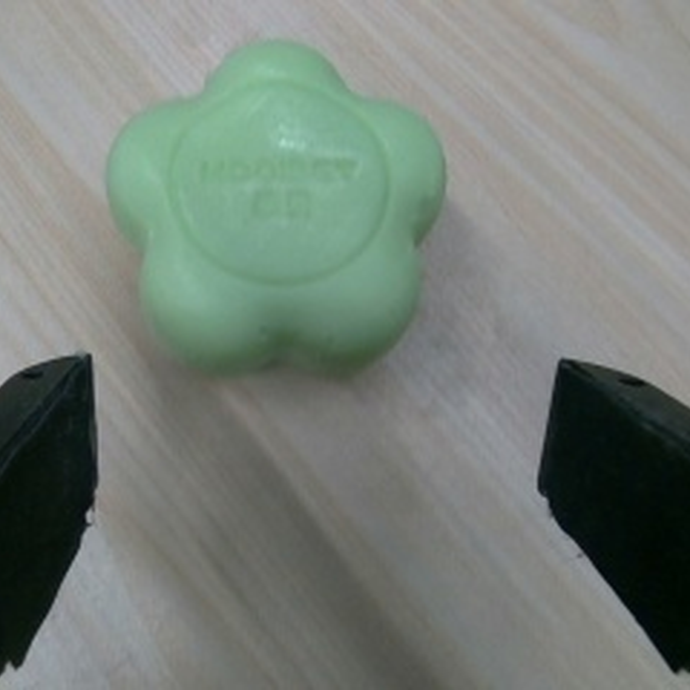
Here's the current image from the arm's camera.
More than 9 cm wide: is that true of the soap bar at (277, 173)?
Nope

Estimate depth: the soap bar at (277, 173). (in centimetres)
11.0

